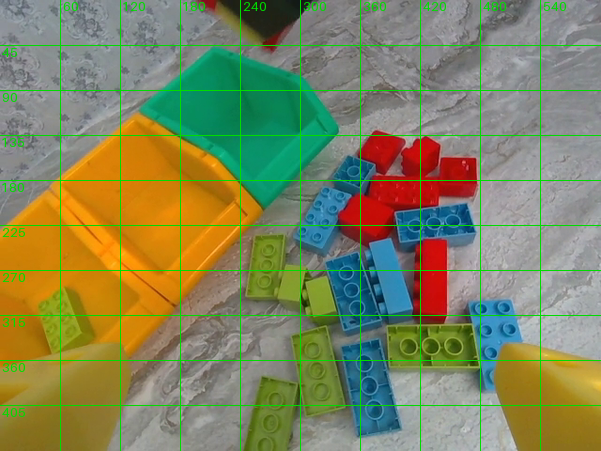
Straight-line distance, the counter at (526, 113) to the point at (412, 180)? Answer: ~15.4 cm
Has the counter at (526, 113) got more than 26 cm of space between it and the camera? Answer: Yes
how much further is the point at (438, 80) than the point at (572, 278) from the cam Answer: ~14.1 cm
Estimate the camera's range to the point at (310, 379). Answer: ~28.9 cm
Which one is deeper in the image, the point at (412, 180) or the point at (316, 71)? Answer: The point at (316, 71)
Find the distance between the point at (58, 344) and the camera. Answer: ~33.7 cm
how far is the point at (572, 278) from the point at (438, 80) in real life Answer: ~26.2 cm
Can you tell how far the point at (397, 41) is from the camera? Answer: ~48.5 cm
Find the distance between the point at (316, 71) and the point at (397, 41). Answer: ~11.3 cm
